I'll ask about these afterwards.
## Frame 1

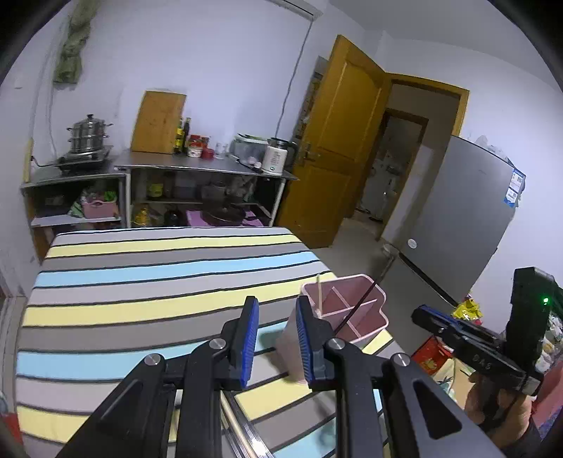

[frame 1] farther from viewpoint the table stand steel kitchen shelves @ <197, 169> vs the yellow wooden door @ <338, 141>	The yellow wooden door.
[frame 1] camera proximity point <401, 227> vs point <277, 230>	Point <277, 230>.
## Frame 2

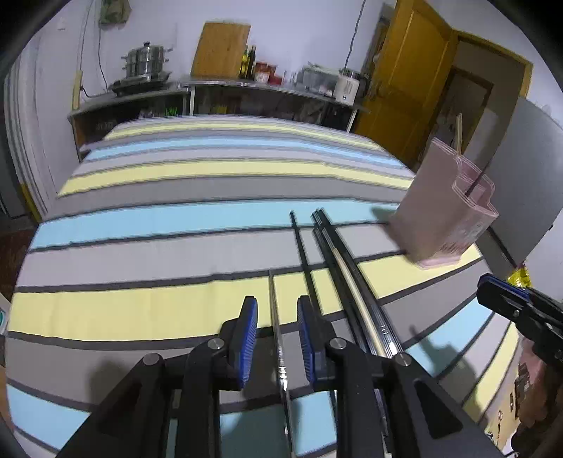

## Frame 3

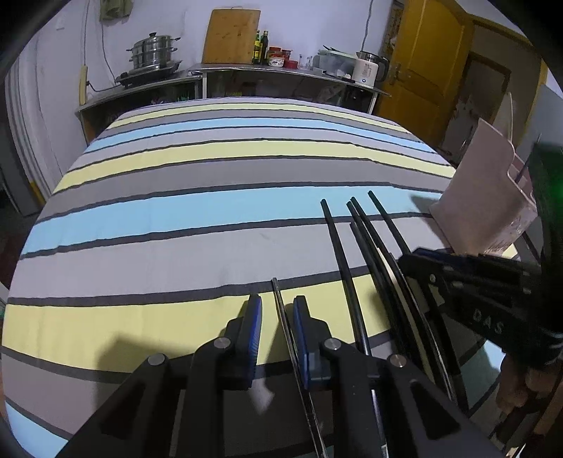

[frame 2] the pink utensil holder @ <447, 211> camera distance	0.19 m.
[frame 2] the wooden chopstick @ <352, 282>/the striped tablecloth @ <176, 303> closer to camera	The striped tablecloth.
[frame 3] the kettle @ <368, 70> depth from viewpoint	0.87 m.
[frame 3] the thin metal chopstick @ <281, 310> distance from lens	0.13 m.
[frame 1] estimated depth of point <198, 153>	1.32 m.
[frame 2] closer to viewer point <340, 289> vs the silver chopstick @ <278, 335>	The silver chopstick @ <278, 335>.
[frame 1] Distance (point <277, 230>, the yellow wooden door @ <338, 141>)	1.28 m.
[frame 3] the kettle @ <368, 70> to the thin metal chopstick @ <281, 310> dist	1.40 m.
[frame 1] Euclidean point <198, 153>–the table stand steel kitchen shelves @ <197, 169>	0.32 m.
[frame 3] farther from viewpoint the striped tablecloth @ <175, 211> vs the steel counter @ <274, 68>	The steel counter.
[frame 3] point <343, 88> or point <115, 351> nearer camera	Point <115, 351>.
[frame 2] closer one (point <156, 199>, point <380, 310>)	Point <380, 310>.
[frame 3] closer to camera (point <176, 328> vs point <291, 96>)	Point <176, 328>.
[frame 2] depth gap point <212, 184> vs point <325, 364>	0.19 m.
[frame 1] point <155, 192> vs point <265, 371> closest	Point <265, 371>.
